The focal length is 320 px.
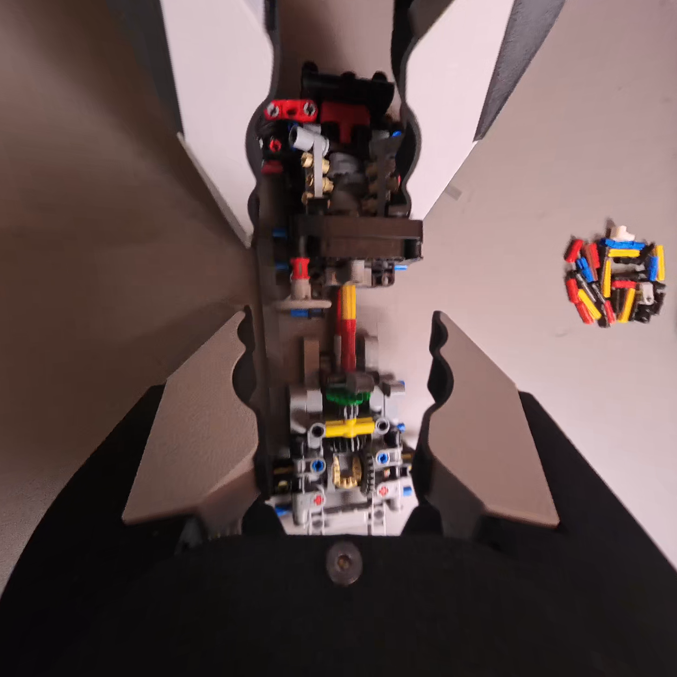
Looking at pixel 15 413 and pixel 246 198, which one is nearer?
pixel 246 198

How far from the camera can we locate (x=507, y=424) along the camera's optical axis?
7.7 centimetres

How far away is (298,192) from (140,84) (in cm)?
9.2

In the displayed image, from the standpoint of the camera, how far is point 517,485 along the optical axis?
0.209 ft

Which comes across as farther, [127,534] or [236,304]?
[236,304]

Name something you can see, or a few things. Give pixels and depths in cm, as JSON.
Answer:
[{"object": "chassis", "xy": [360, 236], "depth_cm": 12.6}]

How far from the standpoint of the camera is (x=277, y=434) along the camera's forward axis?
0.173 m

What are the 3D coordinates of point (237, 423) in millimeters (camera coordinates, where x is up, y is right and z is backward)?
(-21, -25, -79)

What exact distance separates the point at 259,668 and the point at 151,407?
0.204 feet

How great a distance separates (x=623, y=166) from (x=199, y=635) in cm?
30.6

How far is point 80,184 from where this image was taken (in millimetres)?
150

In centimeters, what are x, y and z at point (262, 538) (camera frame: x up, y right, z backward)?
(-3.3, -1.2, -5.2)

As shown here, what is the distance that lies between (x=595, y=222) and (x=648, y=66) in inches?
4.30

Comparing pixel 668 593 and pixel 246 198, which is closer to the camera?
pixel 246 198

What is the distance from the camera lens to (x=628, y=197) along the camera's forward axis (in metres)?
0.209

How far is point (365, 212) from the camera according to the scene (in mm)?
147

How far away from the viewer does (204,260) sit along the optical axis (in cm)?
16.3

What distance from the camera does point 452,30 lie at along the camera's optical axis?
3.12 inches
